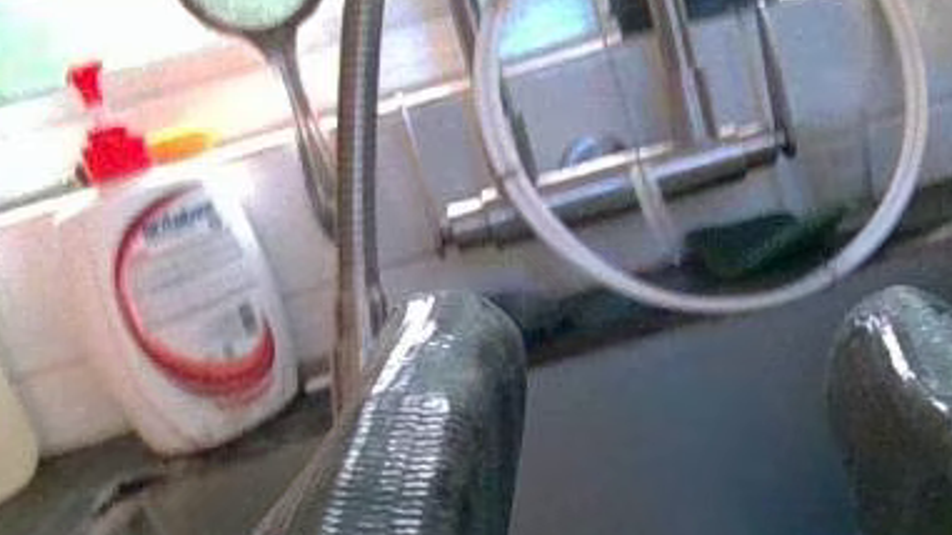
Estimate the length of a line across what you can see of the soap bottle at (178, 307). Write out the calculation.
Real size ≈ 18.7 cm
Endpoints: (92, 64), (225, 441)
Size in the image = √((225 − 92)² + (441 − 64)²) = 400 px
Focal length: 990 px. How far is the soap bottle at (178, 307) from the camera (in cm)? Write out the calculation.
Depth = focal length × real size ÷ size in the image = 990 × 18.7 ÷ 400 = 46.3 cm
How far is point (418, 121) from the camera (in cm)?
49.9
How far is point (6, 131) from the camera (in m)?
0.567
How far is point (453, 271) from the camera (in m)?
0.517
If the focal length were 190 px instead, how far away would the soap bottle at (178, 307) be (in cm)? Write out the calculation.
Depth = focal length × real size ÷ size in the image = 190 × 18.7 ÷ 400 = 8.9 cm
